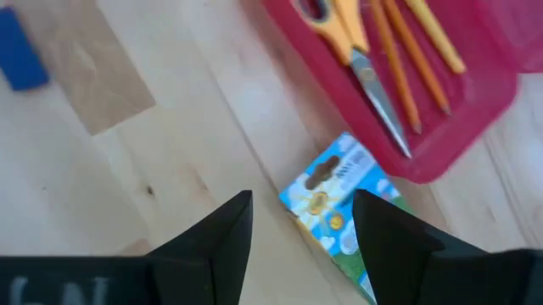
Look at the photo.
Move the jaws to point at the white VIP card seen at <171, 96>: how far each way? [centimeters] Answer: This photo doesn't show any white VIP card.
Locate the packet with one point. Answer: <339, 213>
